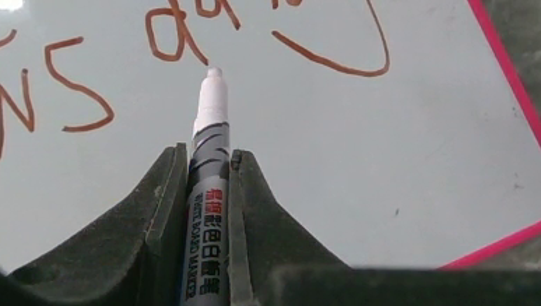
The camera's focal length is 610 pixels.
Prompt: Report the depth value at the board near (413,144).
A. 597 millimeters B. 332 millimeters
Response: B

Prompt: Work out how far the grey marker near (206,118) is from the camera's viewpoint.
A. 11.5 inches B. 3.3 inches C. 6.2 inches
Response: C

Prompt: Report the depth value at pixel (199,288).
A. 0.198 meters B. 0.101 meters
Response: B

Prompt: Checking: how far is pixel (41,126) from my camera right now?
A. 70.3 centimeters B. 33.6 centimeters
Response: B

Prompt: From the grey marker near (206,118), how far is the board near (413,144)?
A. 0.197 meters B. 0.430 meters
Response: A

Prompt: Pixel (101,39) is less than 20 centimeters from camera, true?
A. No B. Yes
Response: A

